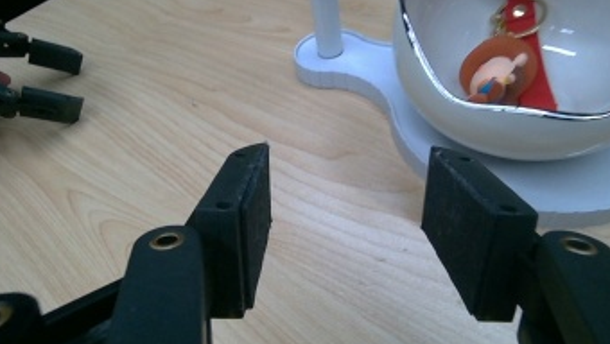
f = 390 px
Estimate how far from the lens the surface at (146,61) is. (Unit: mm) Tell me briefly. Around 362 mm.
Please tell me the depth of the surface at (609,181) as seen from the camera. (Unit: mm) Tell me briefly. 193 mm or so.
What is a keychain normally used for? Holding keys together
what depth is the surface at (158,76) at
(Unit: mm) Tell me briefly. It's about 343 mm away.
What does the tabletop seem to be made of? It seems to be made of light wood or a wood-look laminate.
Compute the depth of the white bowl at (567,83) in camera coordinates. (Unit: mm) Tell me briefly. It's about 224 mm away.
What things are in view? Black grippers, a bowl on a white stand, a figure keychain, a table
